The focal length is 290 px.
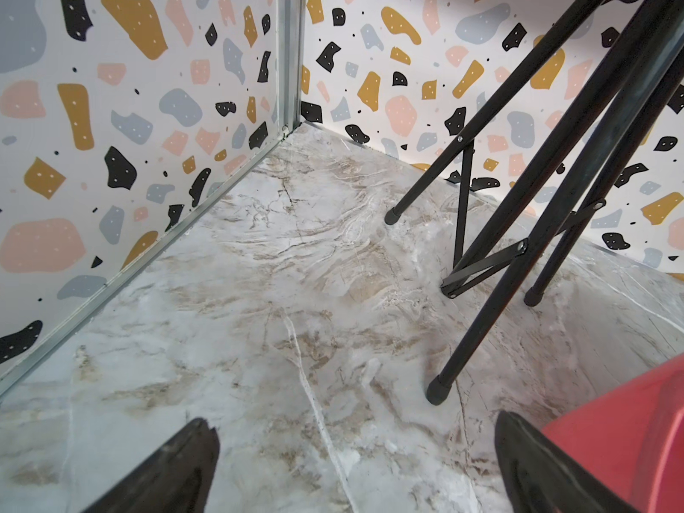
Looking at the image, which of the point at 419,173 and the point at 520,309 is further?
the point at 419,173

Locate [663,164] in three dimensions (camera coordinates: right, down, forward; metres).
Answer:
(0.458, -0.123, 0.390)

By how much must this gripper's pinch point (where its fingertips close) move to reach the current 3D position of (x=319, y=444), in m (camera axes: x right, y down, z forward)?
(-0.023, 0.091, 0.139)

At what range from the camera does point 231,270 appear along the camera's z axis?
319 millimetres

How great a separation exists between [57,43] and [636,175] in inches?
26.70

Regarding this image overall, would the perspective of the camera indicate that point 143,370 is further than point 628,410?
Yes

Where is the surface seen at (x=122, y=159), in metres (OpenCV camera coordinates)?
(-0.224, -0.093, 0.311)

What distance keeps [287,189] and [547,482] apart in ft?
1.299

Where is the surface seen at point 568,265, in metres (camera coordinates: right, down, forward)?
(0.347, 0.013, 0.421)

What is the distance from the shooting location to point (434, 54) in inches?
16.69

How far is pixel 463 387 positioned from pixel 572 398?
0.420 feet

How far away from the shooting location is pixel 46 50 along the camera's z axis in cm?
23.3

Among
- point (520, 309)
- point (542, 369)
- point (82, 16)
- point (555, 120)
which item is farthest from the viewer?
point (555, 120)

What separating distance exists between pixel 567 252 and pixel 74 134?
474mm

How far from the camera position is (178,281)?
0.301 metres

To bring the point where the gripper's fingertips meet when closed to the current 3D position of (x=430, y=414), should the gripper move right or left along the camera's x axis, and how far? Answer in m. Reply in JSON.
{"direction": "right", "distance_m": 0.078}

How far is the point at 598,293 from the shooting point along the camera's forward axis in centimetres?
39.5

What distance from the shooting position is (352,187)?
44.4cm

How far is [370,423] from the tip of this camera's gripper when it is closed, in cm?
17.8

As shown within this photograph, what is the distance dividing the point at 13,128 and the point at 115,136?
73 millimetres

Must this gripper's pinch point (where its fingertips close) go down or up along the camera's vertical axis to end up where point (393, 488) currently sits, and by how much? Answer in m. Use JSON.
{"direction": "down", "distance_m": 0.120}

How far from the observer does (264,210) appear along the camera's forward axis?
38.1cm

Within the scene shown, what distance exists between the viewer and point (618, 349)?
1.120ft

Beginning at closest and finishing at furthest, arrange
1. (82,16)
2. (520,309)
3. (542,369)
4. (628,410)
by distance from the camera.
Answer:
(628,410), (82,16), (542,369), (520,309)

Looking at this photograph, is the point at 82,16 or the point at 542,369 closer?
the point at 82,16

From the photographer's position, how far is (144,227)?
36.1cm

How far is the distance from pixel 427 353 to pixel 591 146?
215 millimetres
